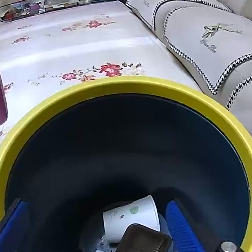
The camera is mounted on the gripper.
- Find the distance between point (222, 41) and the camera. Measure in centimetres. No need to be exact.
- Approximately 77 centimeters.
- What's the camera depth reading for point (63, 226) (centimetres)? No need to be exact.
- Approximately 28 centimeters.
- depth of point (115, 126)
Measure in centimetres. No need to be exact.
- Approximately 25 centimeters.
